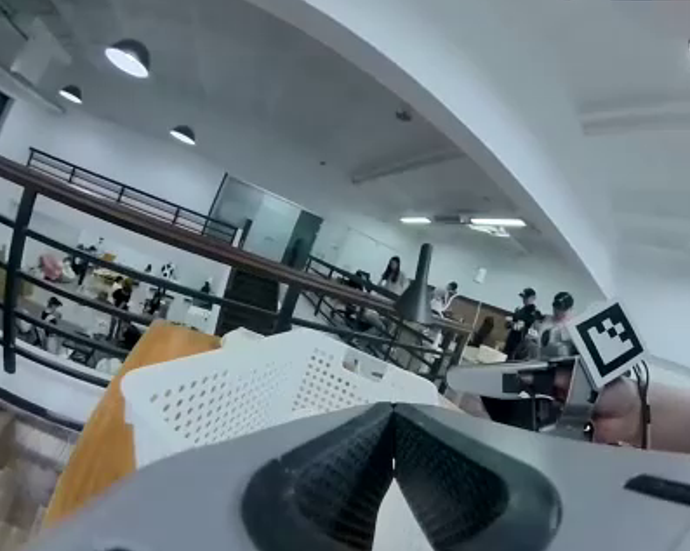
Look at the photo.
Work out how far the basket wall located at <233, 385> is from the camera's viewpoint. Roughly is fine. 0.3 metres.
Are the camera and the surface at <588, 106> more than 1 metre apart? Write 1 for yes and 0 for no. 1
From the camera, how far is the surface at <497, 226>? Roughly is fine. 4.4 metres.
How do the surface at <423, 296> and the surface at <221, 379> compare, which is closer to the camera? The surface at <221, 379>.
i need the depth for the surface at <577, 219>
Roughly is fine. 2.1 metres.
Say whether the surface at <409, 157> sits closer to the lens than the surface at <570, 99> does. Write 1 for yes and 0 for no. 0
